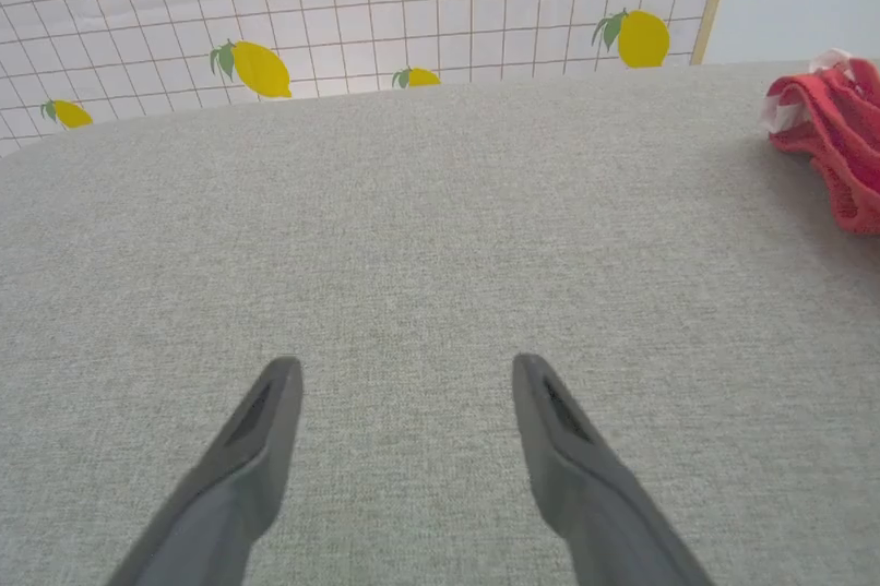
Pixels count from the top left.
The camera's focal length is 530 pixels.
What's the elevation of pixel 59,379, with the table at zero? 0.0 centimeters
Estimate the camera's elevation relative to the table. 15.7 centimeters
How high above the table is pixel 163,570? 9.4 centimeters
